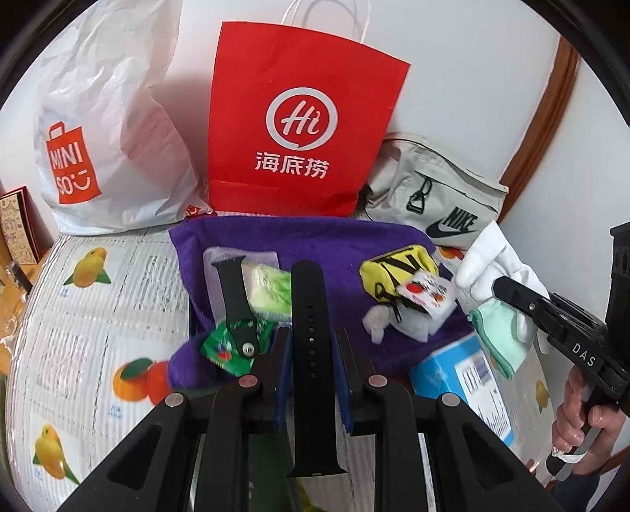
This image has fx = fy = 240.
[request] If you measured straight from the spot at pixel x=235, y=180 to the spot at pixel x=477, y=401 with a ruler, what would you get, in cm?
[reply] 39.6
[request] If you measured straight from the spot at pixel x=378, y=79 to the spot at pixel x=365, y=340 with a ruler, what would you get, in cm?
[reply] 30.8
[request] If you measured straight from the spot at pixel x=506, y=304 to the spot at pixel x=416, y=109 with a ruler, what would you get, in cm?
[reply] 39.8
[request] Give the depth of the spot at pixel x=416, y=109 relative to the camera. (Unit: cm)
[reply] 35.2
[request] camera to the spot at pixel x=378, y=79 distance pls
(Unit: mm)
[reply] 211
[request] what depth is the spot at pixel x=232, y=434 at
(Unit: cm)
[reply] 5.4
